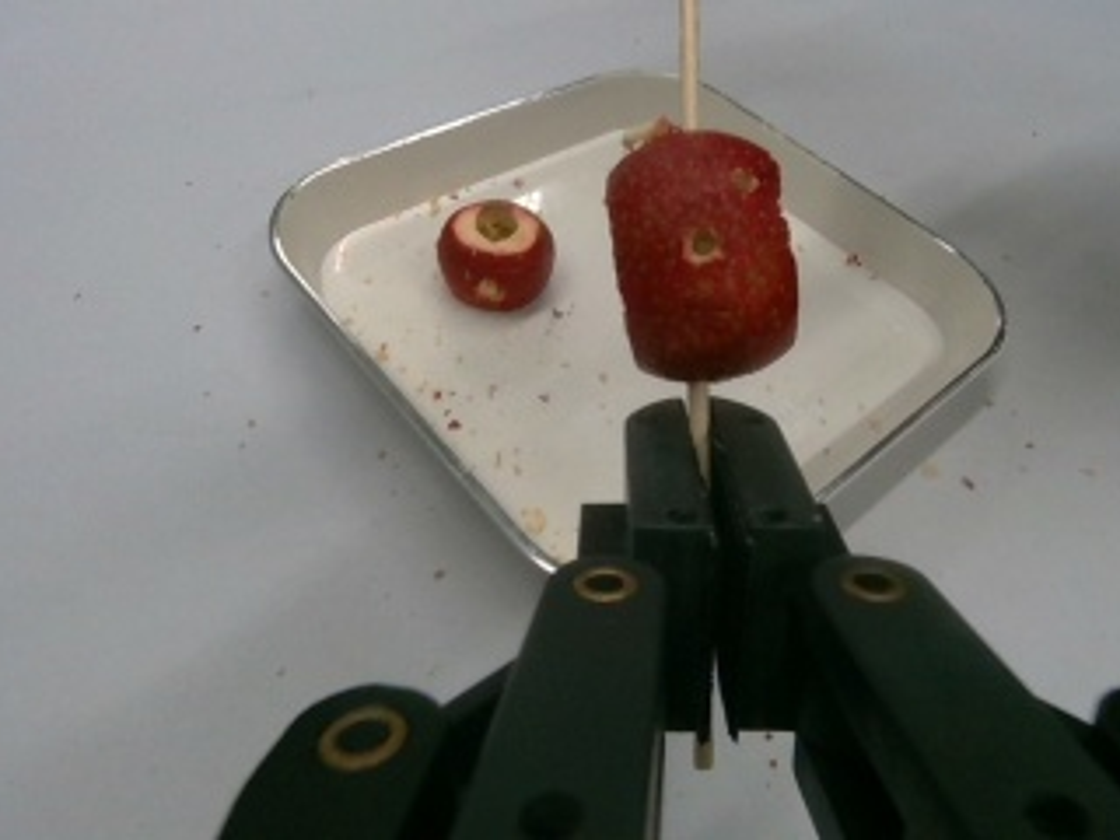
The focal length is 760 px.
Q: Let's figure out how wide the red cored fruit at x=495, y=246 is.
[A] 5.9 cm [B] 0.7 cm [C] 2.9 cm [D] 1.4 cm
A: C
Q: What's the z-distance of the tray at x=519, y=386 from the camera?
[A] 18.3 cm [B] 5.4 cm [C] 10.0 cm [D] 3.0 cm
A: A
